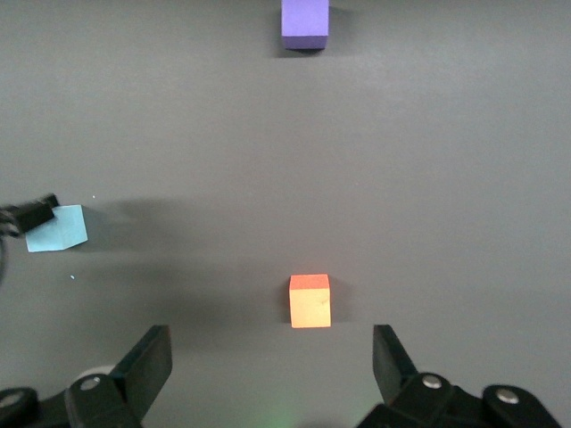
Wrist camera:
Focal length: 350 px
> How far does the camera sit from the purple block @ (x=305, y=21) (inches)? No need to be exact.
Around 18 inches.
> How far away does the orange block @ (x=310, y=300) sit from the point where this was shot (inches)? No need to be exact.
Around 21 inches.
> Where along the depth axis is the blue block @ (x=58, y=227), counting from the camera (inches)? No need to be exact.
Around 21 inches.
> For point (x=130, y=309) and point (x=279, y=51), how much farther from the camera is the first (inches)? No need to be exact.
Around 4 inches.
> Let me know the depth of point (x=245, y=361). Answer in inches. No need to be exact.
Around 24 inches.
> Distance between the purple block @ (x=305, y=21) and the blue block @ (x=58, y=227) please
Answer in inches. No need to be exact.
Around 19 inches.
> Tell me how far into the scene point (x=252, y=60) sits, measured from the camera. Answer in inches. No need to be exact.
Around 21 inches.
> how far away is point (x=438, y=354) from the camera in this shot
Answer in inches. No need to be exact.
Around 23 inches.
